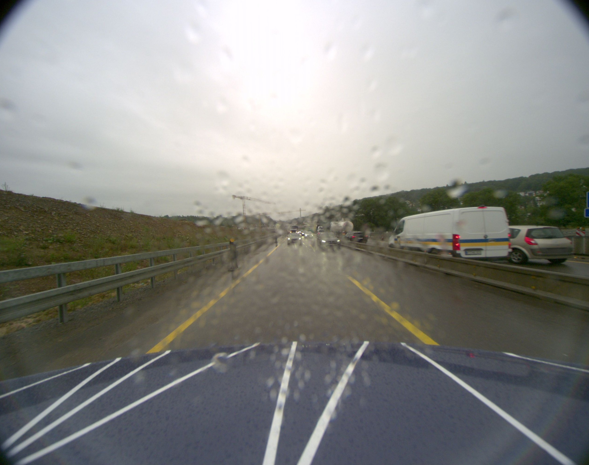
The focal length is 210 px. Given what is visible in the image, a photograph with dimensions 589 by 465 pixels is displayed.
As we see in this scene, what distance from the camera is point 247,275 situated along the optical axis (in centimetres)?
878

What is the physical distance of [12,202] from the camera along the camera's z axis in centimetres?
1092

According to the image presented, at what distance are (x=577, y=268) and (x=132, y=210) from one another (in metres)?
28.4

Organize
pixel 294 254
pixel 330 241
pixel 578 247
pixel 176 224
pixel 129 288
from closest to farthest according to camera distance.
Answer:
1. pixel 129 288
2. pixel 578 247
3. pixel 294 254
4. pixel 330 241
5. pixel 176 224

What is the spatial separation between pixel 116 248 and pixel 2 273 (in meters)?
5.28

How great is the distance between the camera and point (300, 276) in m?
8.22

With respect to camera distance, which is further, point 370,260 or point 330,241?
point 330,241

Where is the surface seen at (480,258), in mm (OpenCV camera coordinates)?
(5789, 806, 6543)

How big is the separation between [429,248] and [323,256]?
21.8 feet

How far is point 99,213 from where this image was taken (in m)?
15.6

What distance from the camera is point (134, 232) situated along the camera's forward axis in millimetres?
16112

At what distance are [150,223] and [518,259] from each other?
24.7 m

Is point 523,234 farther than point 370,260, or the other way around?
point 370,260

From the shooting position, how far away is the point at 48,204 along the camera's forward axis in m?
12.7

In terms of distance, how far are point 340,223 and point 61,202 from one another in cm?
3864

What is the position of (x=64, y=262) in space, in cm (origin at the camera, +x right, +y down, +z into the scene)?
(-977, 127, 900)

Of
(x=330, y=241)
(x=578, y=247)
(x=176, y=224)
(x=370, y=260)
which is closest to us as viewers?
(x=578, y=247)

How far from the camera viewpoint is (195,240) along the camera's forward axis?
21464 millimetres

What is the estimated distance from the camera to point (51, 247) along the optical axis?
9.57 metres

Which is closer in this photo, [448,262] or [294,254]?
[448,262]

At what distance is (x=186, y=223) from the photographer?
2783cm

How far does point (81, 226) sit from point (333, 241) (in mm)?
18109

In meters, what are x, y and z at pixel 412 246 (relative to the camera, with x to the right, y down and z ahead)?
(5.66, 0.68, 10.12)
